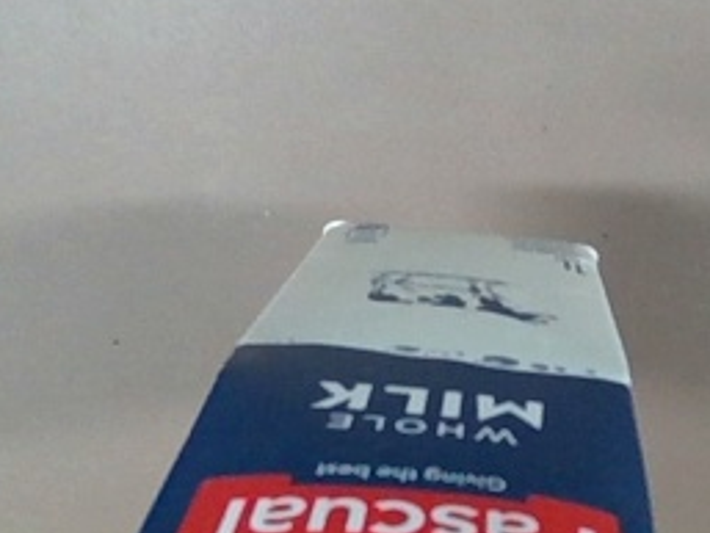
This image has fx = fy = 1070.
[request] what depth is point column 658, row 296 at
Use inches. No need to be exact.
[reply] 17
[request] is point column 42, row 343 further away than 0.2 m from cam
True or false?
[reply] true
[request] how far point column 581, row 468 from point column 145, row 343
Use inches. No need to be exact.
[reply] 14
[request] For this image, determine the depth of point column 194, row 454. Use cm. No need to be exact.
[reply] 14
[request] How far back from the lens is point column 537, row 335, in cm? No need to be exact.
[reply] 19
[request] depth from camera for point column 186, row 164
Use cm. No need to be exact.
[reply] 46
